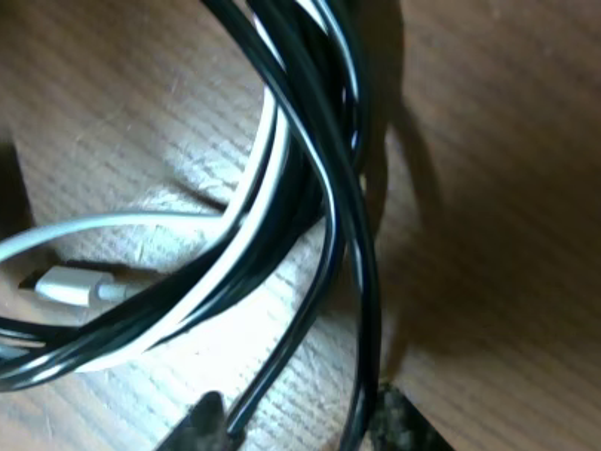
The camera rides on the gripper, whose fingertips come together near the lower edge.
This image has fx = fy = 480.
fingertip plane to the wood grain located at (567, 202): 17 mm
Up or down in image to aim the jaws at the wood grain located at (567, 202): up
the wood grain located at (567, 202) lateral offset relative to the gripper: right: 54 mm
